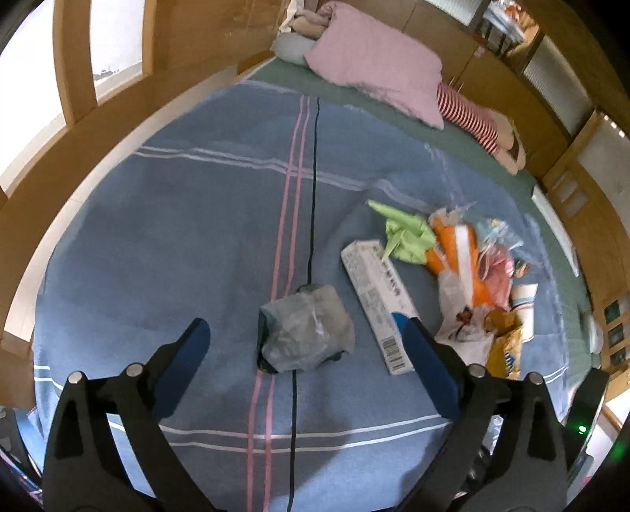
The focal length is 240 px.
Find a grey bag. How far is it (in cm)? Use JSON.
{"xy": [305, 331], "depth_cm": 15.5}
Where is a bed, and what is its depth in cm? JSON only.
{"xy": [158, 236], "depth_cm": 20.6}
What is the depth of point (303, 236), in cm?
25.5
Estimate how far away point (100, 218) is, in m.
0.193
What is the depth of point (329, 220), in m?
0.277
